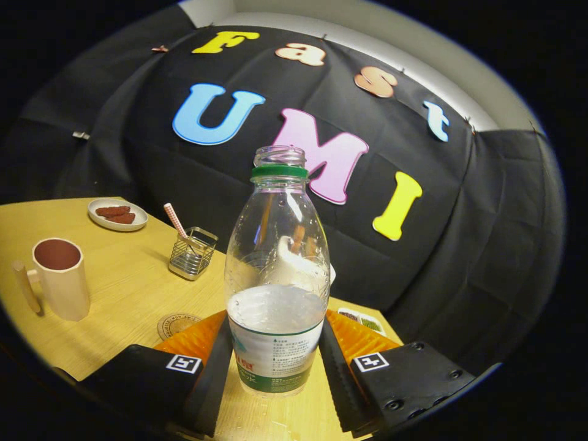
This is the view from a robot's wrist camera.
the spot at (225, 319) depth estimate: 4.6 inches
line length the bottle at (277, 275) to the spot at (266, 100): 29.5 inches
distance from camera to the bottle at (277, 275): 3.7 inches
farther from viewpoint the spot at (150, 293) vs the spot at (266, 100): the spot at (266, 100)
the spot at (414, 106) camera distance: 26.9 inches
